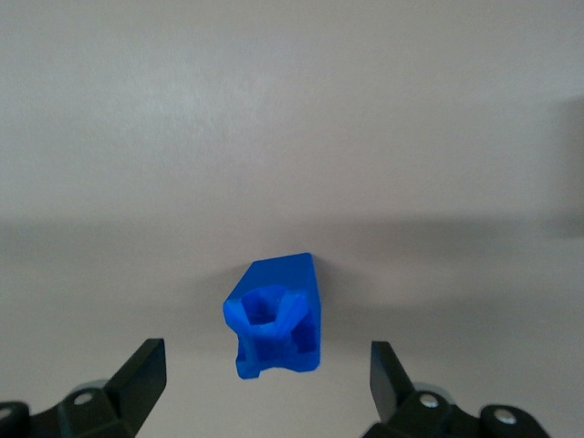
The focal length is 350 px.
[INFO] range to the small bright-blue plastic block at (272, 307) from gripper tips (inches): 1.5
